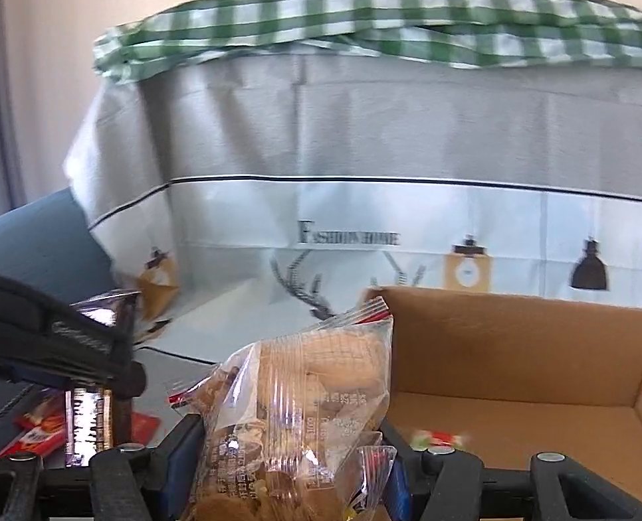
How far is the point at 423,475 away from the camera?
0.298 ft

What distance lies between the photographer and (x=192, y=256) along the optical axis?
0.651 meters

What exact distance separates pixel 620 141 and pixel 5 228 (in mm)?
755

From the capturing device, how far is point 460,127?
1.939ft

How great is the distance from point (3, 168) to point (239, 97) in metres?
0.624

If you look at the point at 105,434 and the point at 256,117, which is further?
the point at 256,117

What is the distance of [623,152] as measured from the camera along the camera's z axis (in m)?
0.555

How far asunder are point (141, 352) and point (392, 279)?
32.0 centimetres

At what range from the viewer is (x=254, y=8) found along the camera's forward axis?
606mm

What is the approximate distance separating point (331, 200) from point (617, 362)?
390 mm

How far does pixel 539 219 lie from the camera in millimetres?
586

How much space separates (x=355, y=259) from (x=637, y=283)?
38.5 cm

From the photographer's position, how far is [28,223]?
0.499m

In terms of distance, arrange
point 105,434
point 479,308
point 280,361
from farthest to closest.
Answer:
point 479,308 → point 105,434 → point 280,361

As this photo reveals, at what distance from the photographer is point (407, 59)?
0.584m

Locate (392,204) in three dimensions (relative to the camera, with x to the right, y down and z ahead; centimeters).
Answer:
(9.0, -7.2, 62.1)

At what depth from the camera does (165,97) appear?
63.6cm

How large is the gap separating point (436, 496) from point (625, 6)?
75.9cm

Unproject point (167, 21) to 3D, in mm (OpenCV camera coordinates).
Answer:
(-204, -334, 605)

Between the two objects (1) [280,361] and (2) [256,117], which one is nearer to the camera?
(1) [280,361]

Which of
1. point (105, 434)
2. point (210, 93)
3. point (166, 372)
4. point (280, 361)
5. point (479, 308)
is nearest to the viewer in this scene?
point (280, 361)

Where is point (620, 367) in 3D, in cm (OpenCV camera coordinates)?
(27.0, 8.8, 37.9)

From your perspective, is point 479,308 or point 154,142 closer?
point 479,308
